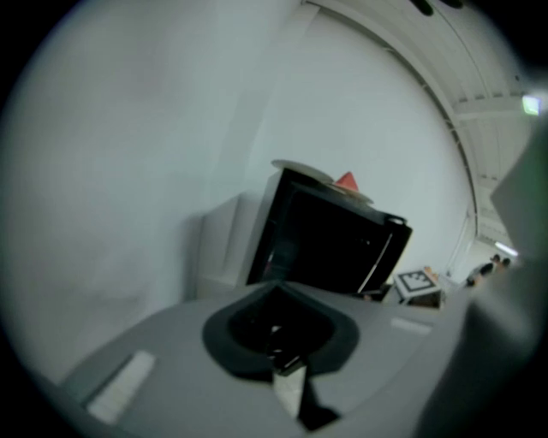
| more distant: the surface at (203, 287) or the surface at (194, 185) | The surface at (203, 287) |
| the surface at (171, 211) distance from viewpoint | 0.349 metres |
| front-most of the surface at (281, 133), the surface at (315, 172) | The surface at (315, 172) |
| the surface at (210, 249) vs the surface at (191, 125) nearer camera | The surface at (191, 125) |
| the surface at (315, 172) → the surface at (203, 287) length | 0.900 metres |
